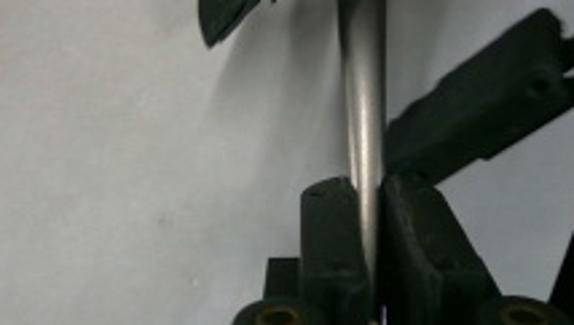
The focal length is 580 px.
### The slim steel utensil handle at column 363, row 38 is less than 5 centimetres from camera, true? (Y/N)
N.

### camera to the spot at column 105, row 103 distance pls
About 11.7 centimetres.

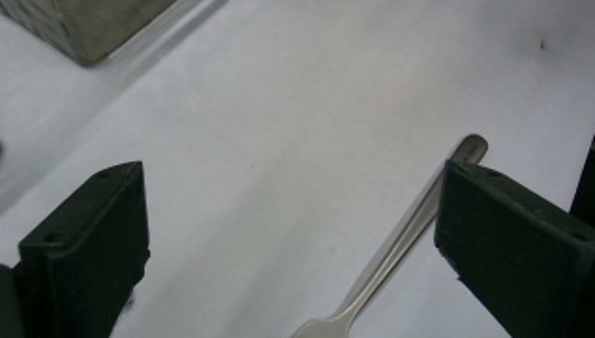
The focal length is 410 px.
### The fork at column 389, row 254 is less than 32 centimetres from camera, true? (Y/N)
Y.

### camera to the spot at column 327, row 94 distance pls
About 23.2 centimetres.

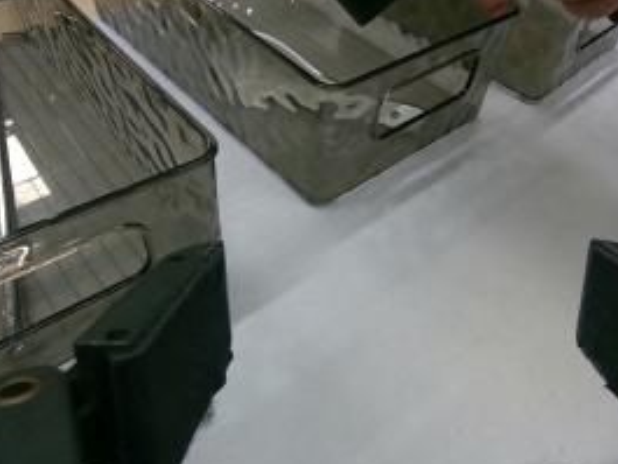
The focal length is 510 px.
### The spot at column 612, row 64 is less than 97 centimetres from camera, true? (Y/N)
Y.

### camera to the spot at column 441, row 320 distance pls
About 23.0 centimetres.

